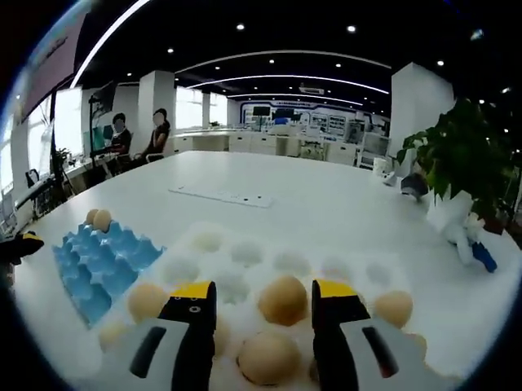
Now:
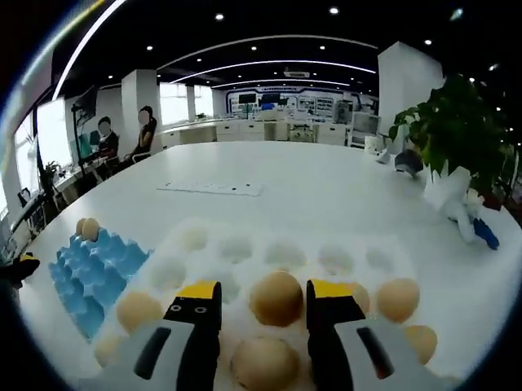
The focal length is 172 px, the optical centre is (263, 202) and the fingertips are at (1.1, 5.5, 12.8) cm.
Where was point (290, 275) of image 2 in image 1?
[297, 279]
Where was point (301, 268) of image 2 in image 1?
[306, 276]
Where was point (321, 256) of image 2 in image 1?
[324, 267]
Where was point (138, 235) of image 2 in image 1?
[151, 232]
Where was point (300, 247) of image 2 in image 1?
[306, 257]
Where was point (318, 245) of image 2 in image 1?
[322, 257]
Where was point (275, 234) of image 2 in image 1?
[284, 244]
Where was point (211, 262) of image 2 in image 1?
[223, 265]
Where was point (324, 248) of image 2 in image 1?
[327, 260]
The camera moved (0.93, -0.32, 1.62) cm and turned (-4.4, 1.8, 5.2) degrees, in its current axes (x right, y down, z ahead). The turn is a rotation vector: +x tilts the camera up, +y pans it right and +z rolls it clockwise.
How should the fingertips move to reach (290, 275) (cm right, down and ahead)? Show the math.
In image 1: (297, 279)
Lens distortion: too large to triangulate
Estimated depth ≈ 12.0 cm
Right of the camera ≈ 2.0 cm
Down from the camera ≈ 5.5 cm
Offset = (right, down, depth) - fingertips = (2.0, 5.5, 12.0) - (1.1, 5.5, 12.8) = (0.9, 0.0, -0.8) cm
If I closed now, would that point be between the fingertips? yes
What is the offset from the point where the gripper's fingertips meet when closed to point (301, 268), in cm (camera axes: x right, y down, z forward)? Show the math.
In image 1: (306, 276)
Lens distortion: too large to triangulate
Estimated depth ≈ 15.1 cm
Right of the camera ≈ 3.5 cm
Down from the camera ≈ 6.2 cm
Offset = (right, down, depth) - fingertips = (3.5, 6.2, 15.1) - (1.1, 5.5, 12.8) = (2.4, 0.7, 2.3) cm
If I closed now, would that point be between the fingertips? no
